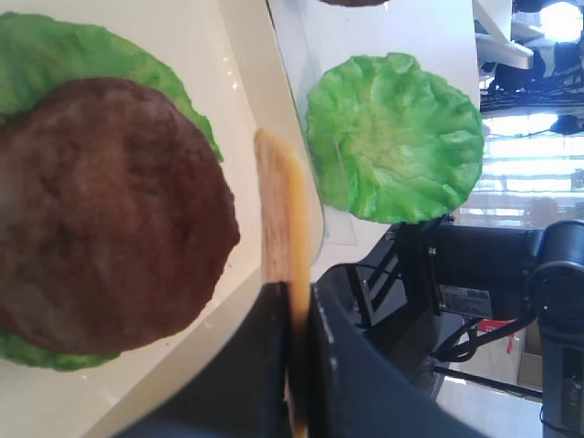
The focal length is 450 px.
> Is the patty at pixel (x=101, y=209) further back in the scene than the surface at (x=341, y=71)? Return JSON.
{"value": false}
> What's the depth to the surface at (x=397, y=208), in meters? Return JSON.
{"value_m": 0.310}
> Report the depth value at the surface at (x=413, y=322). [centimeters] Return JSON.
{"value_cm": 47.0}
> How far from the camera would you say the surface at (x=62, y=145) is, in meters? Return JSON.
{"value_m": 0.132}
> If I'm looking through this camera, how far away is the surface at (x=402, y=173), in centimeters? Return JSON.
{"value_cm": 29.3}
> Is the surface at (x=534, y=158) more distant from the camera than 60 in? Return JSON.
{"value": true}
